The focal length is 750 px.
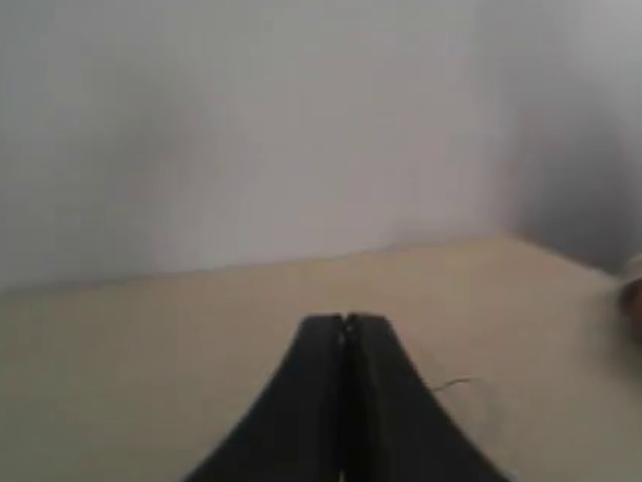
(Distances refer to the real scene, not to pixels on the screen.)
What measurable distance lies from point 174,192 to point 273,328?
177mm

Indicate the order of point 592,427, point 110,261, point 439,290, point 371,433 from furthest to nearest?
point 439,290, point 110,261, point 592,427, point 371,433

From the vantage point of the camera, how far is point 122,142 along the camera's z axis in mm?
716

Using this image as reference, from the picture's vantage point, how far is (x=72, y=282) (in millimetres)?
740

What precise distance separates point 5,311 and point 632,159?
103.9 cm

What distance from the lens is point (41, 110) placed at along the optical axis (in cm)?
65.8

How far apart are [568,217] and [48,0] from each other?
894 mm

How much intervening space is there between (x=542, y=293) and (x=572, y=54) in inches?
16.32

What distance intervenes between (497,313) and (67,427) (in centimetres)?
46.2

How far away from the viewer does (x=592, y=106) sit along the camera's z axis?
1167 mm

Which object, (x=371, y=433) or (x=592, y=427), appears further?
(x=592, y=427)

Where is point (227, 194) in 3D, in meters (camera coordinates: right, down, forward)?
(-0.101, -0.051, 0.814)

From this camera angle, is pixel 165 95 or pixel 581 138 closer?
pixel 165 95

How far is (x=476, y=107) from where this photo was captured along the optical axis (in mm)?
1009

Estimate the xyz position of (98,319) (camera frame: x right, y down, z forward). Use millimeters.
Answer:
(-197, 68, 685)

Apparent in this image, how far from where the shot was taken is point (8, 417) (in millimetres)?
529

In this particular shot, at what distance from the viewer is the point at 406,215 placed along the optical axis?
0.999 metres

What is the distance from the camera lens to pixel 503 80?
3.359ft

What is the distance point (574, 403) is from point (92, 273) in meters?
0.457

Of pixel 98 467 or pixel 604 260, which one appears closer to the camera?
pixel 98 467

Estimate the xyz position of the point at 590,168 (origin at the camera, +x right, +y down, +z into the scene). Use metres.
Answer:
(0.445, -0.119, 1.222)

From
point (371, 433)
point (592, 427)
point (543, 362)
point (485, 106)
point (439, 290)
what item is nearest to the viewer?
point (371, 433)

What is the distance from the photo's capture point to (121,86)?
69.4 centimetres
